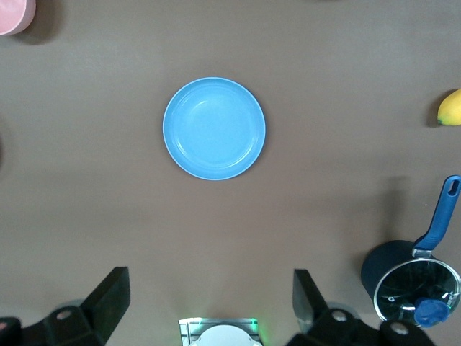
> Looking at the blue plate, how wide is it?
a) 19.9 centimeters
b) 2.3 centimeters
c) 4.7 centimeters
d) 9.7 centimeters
a
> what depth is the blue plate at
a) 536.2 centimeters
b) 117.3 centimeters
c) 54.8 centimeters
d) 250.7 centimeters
c
